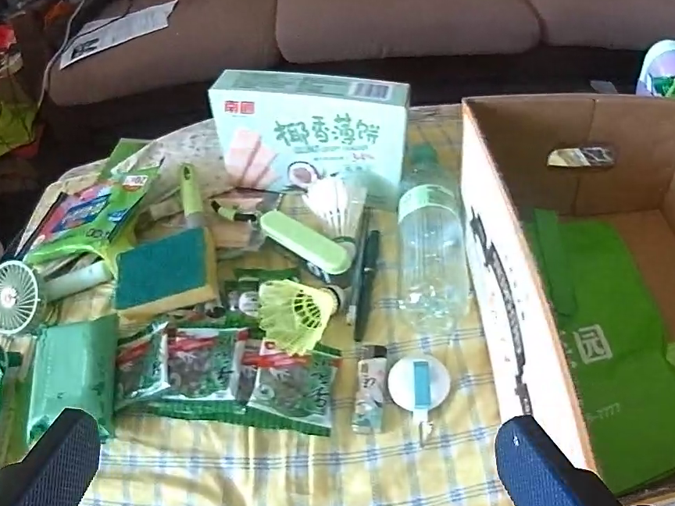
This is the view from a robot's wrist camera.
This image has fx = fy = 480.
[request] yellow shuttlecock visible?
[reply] Yes.
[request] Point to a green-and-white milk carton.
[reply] I can't see the green-and-white milk carton here.
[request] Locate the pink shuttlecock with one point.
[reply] This photo doesn't show any pink shuttlecock.
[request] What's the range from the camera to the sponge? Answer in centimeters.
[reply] 45 centimetres.
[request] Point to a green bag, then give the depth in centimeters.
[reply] (623, 350), 35 centimetres
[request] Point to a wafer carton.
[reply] (310, 131)
